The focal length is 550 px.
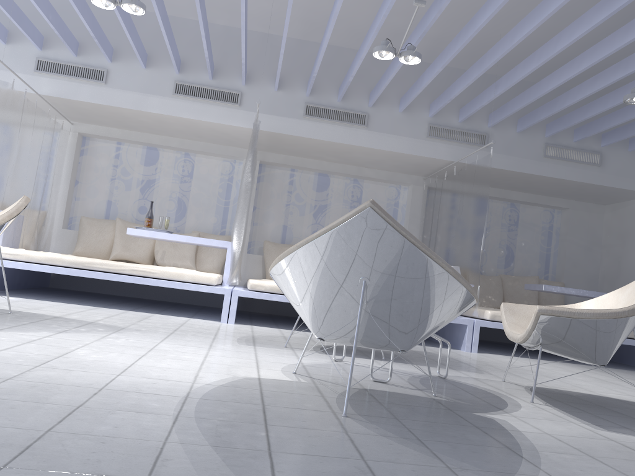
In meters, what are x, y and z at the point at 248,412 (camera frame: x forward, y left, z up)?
(1.75, 0.22, -0.56)

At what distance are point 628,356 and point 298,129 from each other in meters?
4.39

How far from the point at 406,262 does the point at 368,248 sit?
0.48 ft

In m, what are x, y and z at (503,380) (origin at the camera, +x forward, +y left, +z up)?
(3.30, -1.12, -0.85)

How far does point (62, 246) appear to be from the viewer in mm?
6525

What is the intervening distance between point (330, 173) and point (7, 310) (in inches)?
172

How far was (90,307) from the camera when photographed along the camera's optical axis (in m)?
4.58

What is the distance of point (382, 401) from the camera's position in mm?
2199

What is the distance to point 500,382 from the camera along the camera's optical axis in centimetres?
325

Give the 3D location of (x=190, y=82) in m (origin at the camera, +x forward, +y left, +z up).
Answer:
(5.86, 1.35, 1.65)

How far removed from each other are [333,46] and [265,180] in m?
1.91

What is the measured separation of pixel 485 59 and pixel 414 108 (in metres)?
1.46

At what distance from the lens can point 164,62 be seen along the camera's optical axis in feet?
19.1

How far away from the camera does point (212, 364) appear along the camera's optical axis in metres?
2.57

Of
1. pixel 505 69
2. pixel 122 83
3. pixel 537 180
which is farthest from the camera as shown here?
pixel 537 180

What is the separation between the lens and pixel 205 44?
4979mm

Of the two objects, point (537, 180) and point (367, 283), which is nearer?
point (367, 283)

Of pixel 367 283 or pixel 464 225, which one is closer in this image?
pixel 367 283

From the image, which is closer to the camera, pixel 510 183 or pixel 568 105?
pixel 568 105

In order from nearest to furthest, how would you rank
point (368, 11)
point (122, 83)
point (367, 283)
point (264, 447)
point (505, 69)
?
1. point (264, 447)
2. point (367, 283)
3. point (368, 11)
4. point (122, 83)
5. point (505, 69)

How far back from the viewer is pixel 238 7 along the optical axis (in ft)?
18.1

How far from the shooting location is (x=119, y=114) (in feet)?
19.9

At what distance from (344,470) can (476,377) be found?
2205 millimetres
